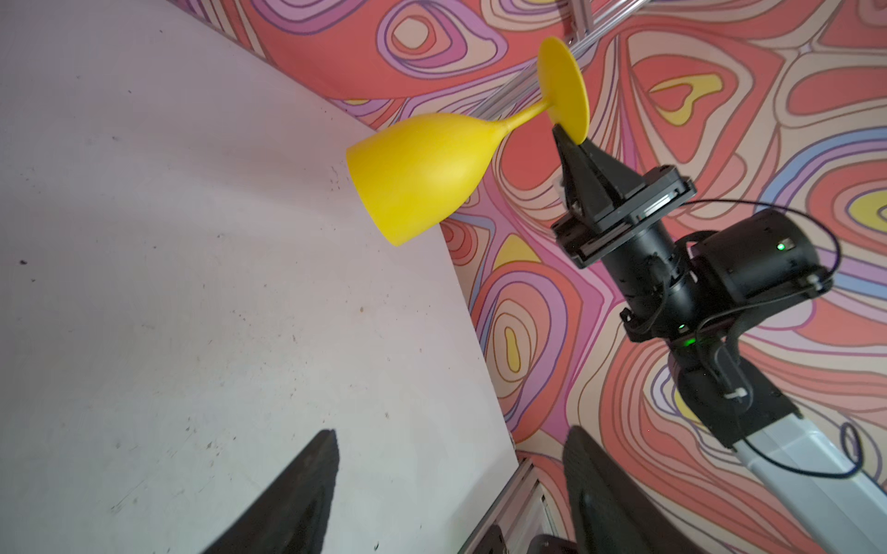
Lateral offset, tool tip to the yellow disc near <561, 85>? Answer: 88 millimeters right
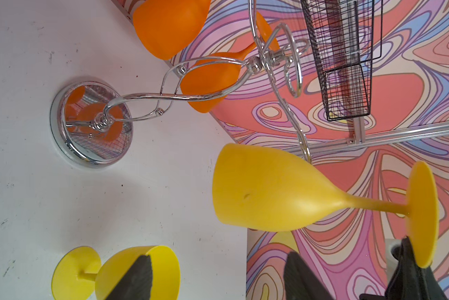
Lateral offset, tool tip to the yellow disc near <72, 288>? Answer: 209 millimeters left
